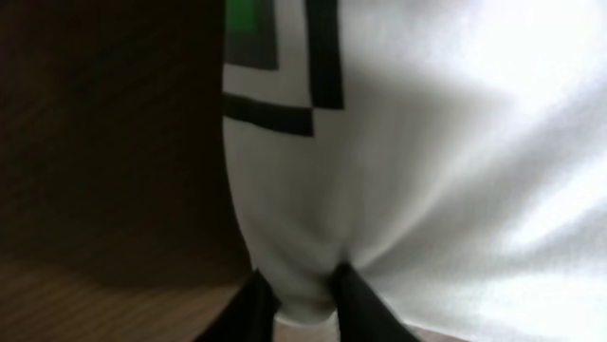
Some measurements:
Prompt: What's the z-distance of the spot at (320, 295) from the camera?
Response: approximately 8.8cm

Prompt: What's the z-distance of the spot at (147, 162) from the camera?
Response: approximately 8.8cm

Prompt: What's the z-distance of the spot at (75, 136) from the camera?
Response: approximately 8.4cm

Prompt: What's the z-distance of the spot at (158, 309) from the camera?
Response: approximately 10.0cm

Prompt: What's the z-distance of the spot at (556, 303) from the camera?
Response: approximately 10.7cm

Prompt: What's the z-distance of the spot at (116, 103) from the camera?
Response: approximately 8.3cm

